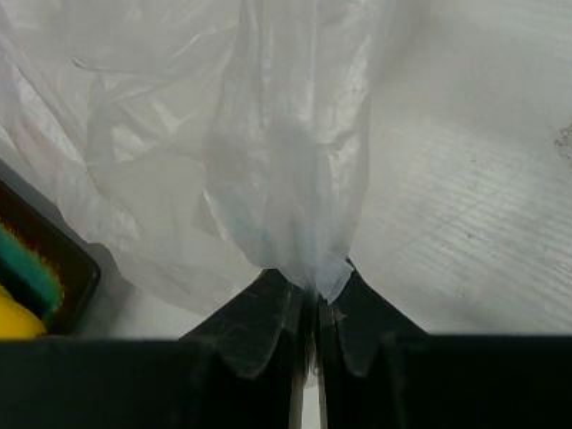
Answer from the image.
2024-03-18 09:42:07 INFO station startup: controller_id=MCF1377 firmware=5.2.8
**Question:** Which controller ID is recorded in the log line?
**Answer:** MCF1377

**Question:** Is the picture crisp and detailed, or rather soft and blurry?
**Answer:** rather soft and blurry

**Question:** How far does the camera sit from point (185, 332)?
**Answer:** About 3.4in from the camera.

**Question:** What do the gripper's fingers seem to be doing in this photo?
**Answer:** gripping a thin plastic bag

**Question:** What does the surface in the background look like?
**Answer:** pale, whitish, with some marks

